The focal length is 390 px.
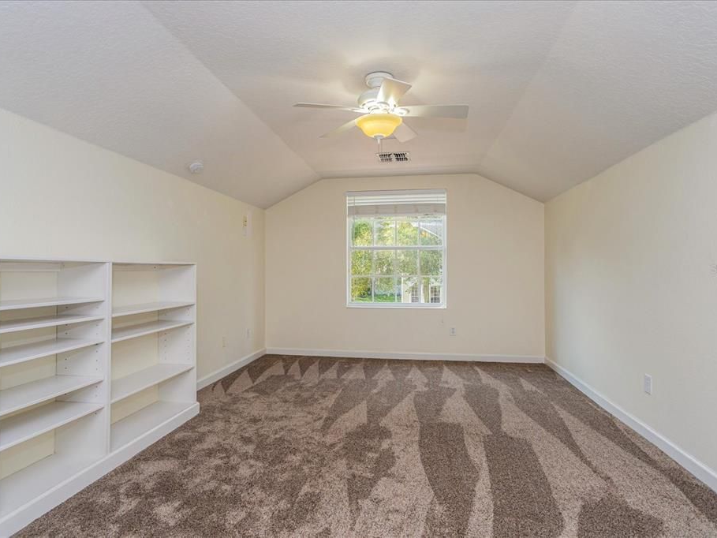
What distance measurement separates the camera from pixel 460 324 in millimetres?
5150

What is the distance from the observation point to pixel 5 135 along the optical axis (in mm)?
2072

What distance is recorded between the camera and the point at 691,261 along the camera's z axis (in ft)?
7.67

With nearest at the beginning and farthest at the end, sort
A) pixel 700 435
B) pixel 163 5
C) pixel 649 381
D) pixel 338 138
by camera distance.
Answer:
pixel 163 5
pixel 700 435
pixel 649 381
pixel 338 138

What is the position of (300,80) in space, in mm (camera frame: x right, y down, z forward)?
(-373, -1222, 2532)

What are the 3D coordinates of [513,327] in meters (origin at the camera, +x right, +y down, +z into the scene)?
(2.00, 0.76, 5.07)

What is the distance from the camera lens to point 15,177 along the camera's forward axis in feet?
6.99

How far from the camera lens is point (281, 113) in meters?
3.07

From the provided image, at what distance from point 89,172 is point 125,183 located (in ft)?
1.02

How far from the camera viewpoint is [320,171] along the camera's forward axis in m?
4.97

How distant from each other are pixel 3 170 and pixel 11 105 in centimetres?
34

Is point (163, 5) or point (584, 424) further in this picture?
point (584, 424)

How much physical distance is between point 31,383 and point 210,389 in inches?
70.9

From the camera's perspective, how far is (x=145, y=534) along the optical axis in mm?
1778

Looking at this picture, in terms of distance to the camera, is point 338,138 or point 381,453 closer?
point 381,453

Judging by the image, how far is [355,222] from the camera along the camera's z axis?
17.9 ft

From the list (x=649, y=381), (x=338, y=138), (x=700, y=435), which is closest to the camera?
(x=700, y=435)

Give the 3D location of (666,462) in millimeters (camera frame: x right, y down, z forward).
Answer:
(1893, 1192, 2432)

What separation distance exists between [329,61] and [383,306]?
3.50m

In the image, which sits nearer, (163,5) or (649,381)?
(163,5)

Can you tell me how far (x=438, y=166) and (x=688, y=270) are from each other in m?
2.90

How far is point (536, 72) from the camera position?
2.42 meters

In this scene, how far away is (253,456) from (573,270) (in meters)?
3.55
